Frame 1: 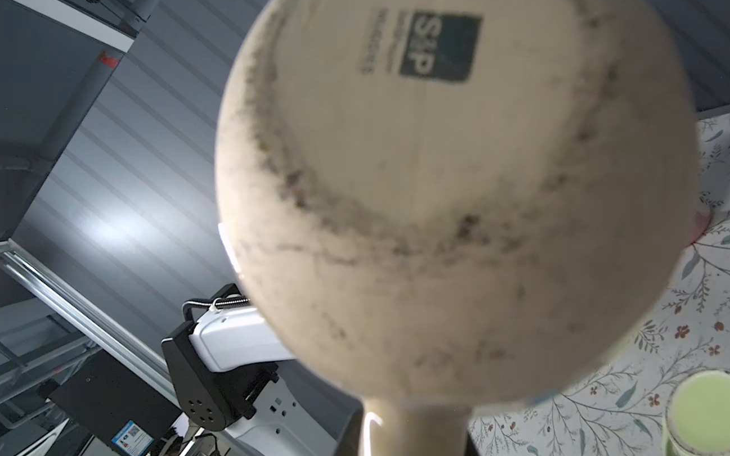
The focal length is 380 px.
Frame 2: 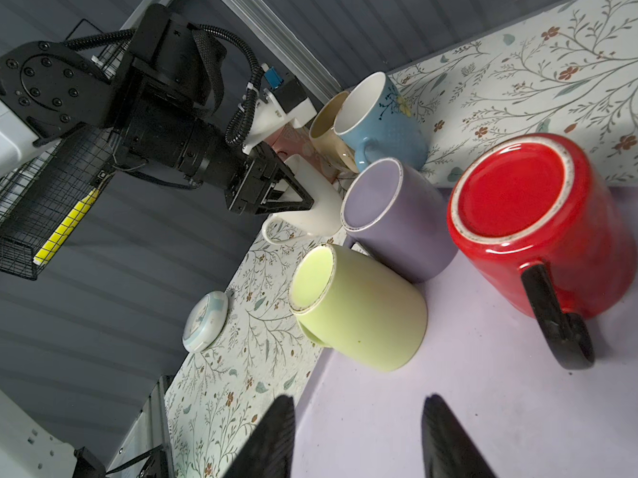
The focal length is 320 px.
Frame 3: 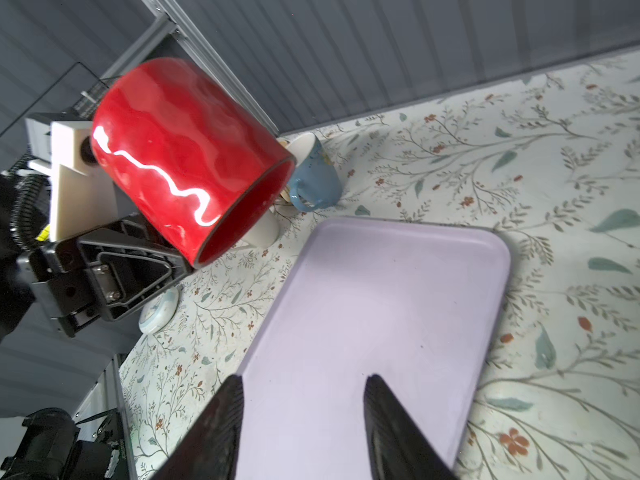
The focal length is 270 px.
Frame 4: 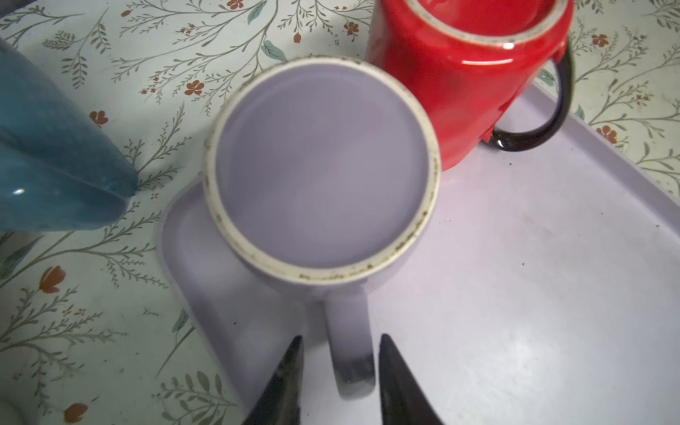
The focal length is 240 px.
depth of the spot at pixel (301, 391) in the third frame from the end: 37.1 centimetres
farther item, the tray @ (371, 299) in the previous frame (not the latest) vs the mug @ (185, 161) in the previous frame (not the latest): The tray
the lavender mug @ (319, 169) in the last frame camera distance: 7.9 centimetres
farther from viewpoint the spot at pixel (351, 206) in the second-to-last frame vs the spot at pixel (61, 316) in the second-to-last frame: The spot at pixel (351, 206) in the second-to-last frame
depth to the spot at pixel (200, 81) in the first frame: 78.1 centimetres
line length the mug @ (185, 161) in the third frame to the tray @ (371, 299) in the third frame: 25.5 centimetres
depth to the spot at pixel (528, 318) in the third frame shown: 23.4 centimetres
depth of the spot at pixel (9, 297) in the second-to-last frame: 22.6 centimetres
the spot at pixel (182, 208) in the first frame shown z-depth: 81.9 centimetres
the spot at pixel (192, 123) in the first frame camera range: 79.3 centimetres
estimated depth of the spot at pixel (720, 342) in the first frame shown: 34.0 centimetres
